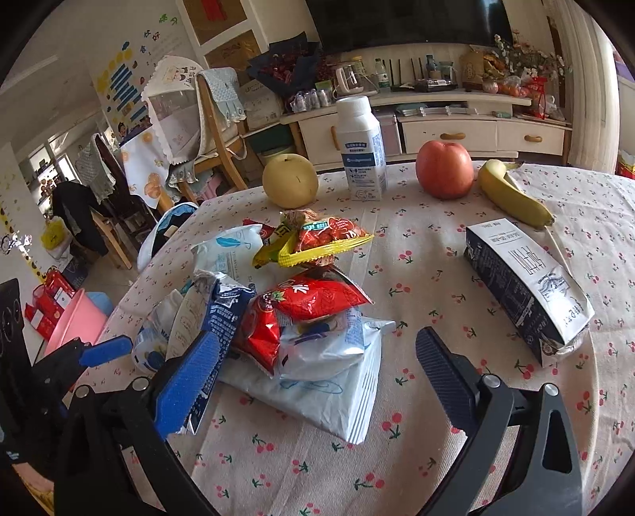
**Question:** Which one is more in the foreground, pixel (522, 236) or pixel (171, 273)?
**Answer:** pixel (522, 236)

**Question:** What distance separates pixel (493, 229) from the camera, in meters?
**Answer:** 0.172 metres

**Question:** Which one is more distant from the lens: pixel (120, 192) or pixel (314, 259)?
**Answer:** pixel (120, 192)

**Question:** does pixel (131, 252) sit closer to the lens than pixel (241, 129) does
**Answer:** no

